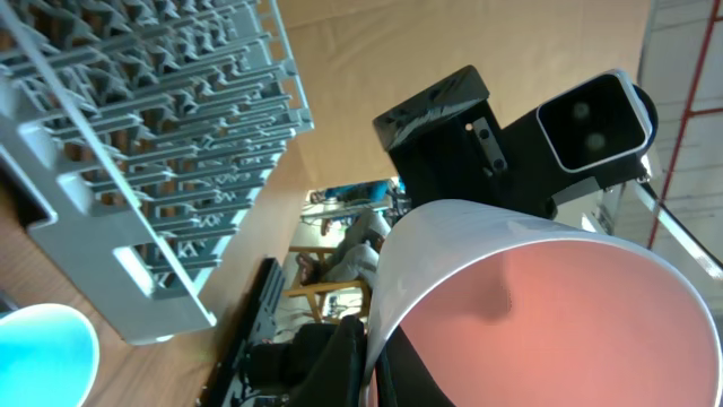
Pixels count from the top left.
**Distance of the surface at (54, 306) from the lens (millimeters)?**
221mm

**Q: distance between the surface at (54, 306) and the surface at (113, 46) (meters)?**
0.269m

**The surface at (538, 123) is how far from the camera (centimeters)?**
20.7cm

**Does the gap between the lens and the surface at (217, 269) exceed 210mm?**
Yep

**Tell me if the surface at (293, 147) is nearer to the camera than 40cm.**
Nope

